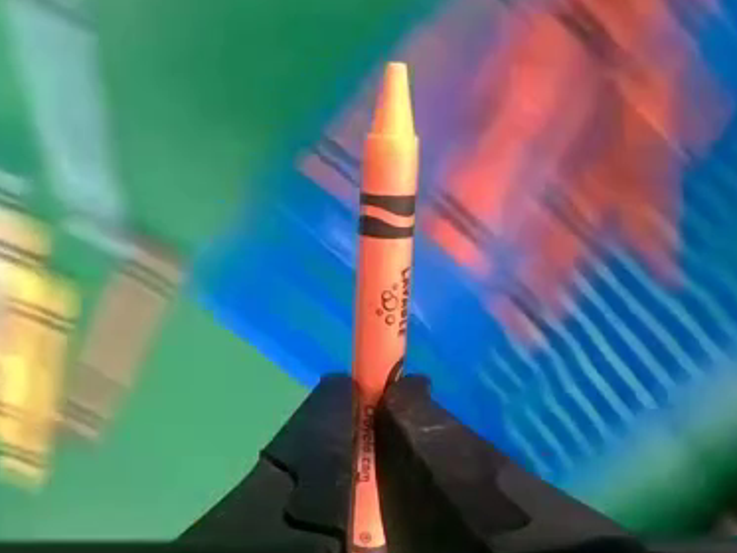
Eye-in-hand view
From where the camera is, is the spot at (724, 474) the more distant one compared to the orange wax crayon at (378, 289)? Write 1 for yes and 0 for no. 1
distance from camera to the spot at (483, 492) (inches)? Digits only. 2.7
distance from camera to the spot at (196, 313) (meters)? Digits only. 0.207
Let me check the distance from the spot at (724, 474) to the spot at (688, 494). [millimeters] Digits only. 14
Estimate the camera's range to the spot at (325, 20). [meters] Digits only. 0.174
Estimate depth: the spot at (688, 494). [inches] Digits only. 9.4
